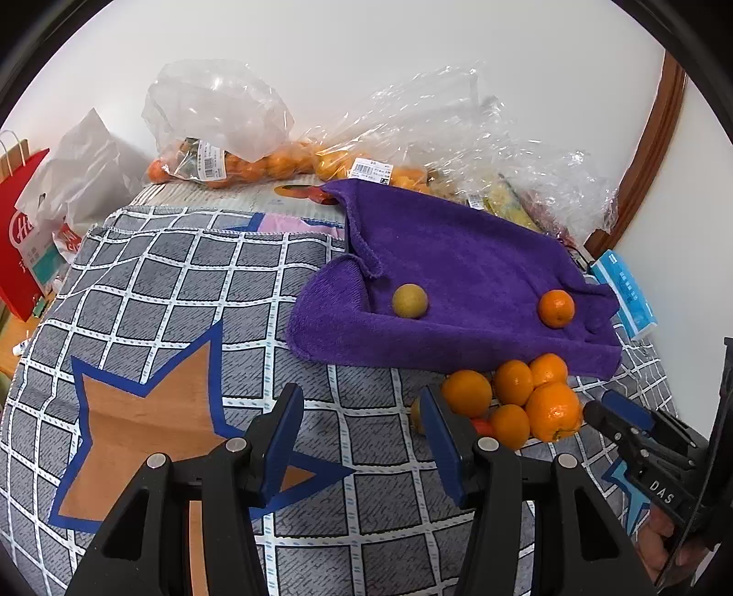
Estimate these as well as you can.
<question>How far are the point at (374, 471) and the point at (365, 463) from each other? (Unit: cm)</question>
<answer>0.7</answer>
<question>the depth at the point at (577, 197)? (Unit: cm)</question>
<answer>31.9</answer>
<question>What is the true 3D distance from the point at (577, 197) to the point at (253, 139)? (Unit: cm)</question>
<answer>45.8</answer>
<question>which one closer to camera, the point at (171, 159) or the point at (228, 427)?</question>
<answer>point at (228, 427)</answer>
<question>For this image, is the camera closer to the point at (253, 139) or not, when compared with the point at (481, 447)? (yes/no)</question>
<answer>No.</answer>
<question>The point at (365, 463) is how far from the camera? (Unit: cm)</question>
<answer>14.0</answer>
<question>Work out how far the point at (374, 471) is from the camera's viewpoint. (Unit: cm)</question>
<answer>13.8</answer>
